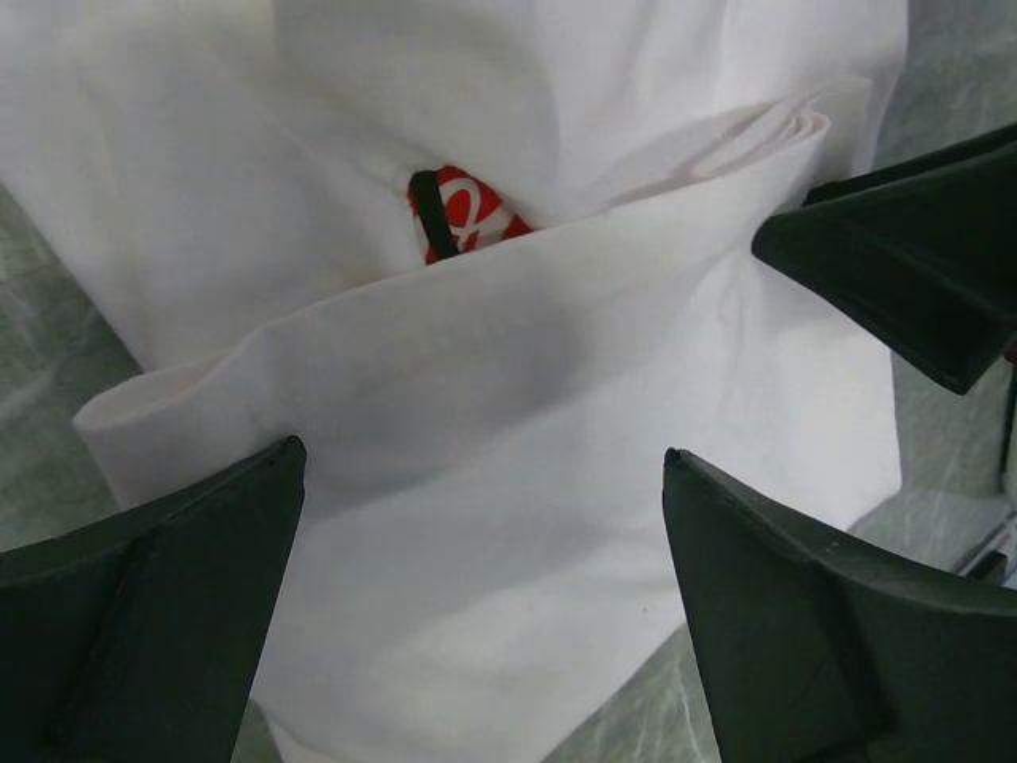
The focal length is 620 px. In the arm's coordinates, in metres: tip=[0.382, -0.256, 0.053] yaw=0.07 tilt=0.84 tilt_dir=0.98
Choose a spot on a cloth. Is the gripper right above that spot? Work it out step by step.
Cloth: at (488, 401)
Where the gripper would land: (432, 431)
Gap right in the image ≈ 0.017 m
Gap up in the image ≈ 0.006 m
Image right, in the arm's axes = (cos(yaw), sin(yaw)) = (cos(0.07), sin(0.07)) = (0.998, 0.070)
Image up, in the arm's axes = (-sin(yaw), cos(yaw)) = (-0.070, 0.998)
Move = gap right × image right + gap up × image up = 0.017 × (0.998, 0.070) + 0.006 × (-0.070, 0.998) = (0.017, 0.007) m
New position = tip + move = (0.382, -0.256) + (0.017, 0.007) = (0.399, -0.249) m
Length of the move = √(0.017² + 0.007²) = 0.018 m
Lined up (within 0.02 m)? 0.018 < 0.02, so yes
